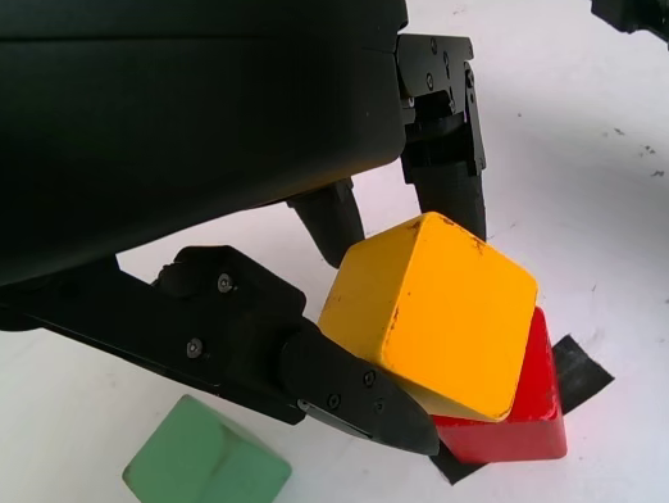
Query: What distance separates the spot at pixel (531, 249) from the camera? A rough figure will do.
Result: 27 centimeters
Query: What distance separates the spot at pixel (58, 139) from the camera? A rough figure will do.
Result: 5 centimeters
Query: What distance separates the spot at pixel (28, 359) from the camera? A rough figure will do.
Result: 41 centimeters
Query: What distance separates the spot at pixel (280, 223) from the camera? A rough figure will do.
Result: 36 centimeters
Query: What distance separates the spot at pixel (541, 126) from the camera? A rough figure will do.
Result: 32 centimeters
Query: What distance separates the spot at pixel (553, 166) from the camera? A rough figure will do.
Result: 30 centimeters
